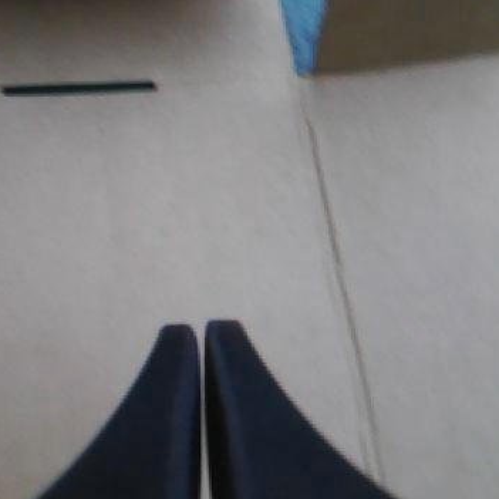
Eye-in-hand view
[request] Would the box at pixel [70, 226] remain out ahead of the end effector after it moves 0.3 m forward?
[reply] no
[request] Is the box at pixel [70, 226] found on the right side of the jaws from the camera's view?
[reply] no
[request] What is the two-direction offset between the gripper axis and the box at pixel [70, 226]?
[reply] 0.046 m to the left / 0.033 m down
